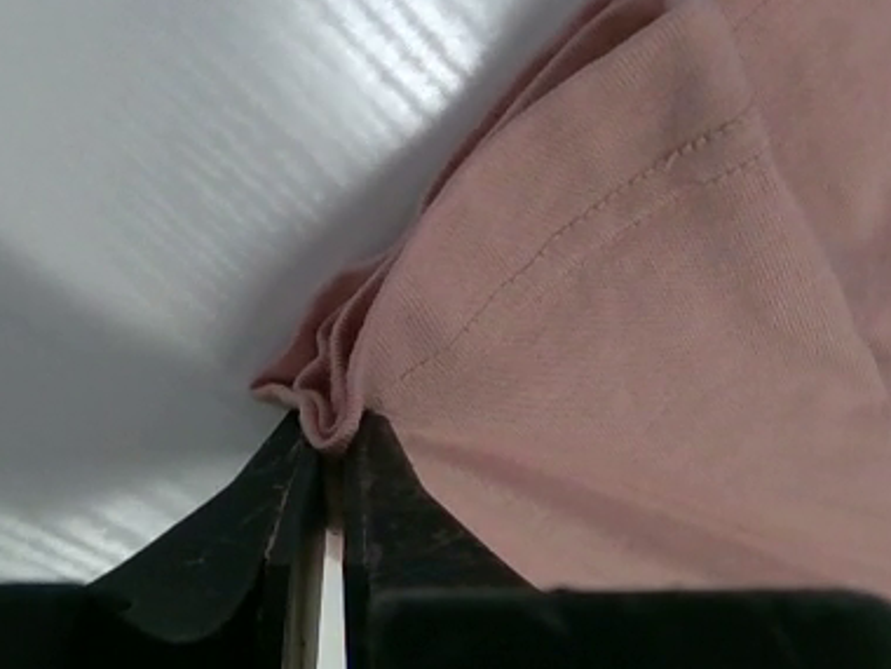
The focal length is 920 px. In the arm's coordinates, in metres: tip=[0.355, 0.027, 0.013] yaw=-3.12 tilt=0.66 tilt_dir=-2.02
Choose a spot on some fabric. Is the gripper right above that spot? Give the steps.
Fabric: at (749, 306)
Where the gripper would land: (336, 430)
Error right in the image ≈ 0.073 m
Error up in the image ≈ 0.014 m
Image right, in the arm's axes = (cos(yaw), sin(yaw)) = (cos(-3.12), sin(-3.12)) = (-1.000, -0.022)
Image up, in the arm's axes = (-sin(yaw), cos(yaw)) = (0.022, -1.000)
Move = error right * image right + error up * image up = 0.073 * (-1.000, -0.022) + 0.014 * (0.022, -1.000) = (-0.073, -0.016) m
Target = tip + move = (0.355, 0.027) + (-0.073, -0.016) = (0.282, 0.011) m
Length of the move = sqrt((-0.073)^2 + (-0.016)^2) = 0.075 m
Lined up (within 0.02 m)? 0.075 >= 0.02, so no
